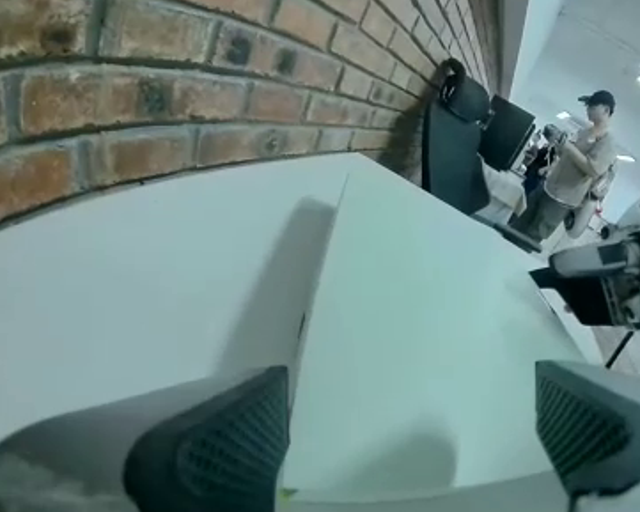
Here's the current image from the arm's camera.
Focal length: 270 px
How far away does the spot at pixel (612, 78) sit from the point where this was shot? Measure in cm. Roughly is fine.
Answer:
It's about 160 centimetres away.
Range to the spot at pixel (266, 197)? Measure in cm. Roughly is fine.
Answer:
It's about 34 centimetres away.
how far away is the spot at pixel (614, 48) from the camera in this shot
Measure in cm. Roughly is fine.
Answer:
That's 128 centimetres.
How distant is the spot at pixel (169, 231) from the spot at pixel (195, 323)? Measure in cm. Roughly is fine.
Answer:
My estimate is 10 centimetres.
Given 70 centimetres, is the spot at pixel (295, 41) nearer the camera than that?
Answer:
Yes.
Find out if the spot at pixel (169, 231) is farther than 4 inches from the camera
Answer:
Yes.
